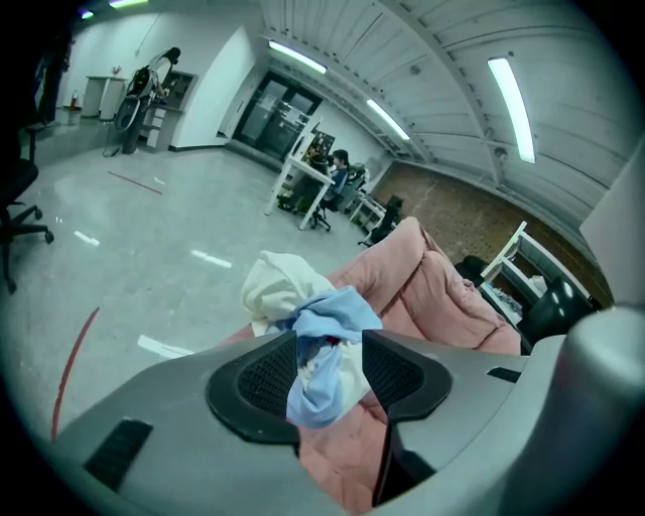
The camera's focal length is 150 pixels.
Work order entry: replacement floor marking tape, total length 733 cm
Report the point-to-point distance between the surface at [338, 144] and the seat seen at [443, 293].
approx. 4.98 m
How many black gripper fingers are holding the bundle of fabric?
Two fingers
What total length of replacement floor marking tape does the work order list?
The work order lists a total length of 733 cm.
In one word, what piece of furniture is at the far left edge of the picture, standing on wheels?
Chair
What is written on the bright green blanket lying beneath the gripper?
The blanket is pink, not green.
